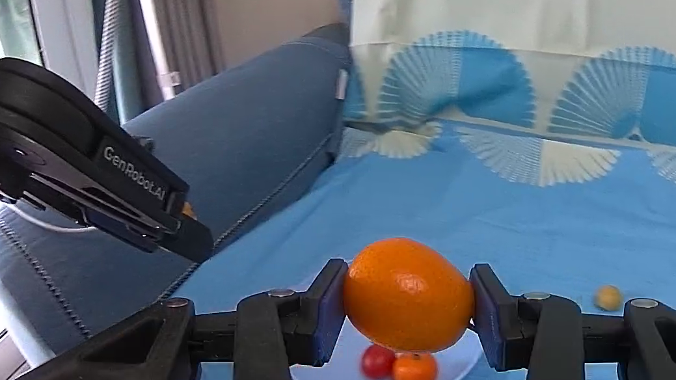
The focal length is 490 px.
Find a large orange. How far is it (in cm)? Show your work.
Pixel: (406, 297)
Edges: (348, 273), (468, 321)
Apparent size = sqrt((468 - 348)**2 + (321 - 273)**2) = 129 px
True size ~ 3.4 cm
Distance from the camera = focal length * true size / apparent size = 490 * 3.4 / 129 = 12.9 cm
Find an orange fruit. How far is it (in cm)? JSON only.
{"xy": [414, 373], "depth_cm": 37.0}
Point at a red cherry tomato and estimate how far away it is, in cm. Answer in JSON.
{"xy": [377, 361], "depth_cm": 38.5}
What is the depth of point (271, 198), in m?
0.630
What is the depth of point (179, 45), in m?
1.026
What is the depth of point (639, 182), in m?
0.633
